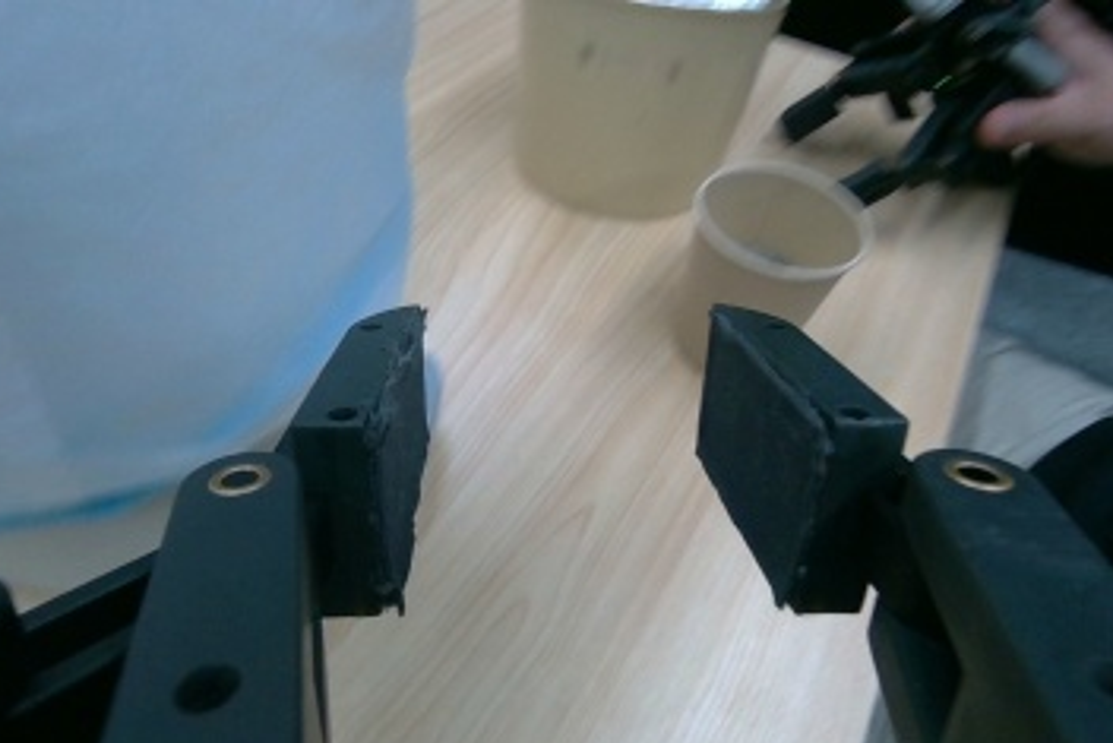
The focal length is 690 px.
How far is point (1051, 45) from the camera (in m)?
0.369
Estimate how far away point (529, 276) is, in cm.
38.0
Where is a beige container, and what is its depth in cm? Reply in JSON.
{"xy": [637, 102], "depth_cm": 35.0}
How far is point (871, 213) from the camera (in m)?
0.437
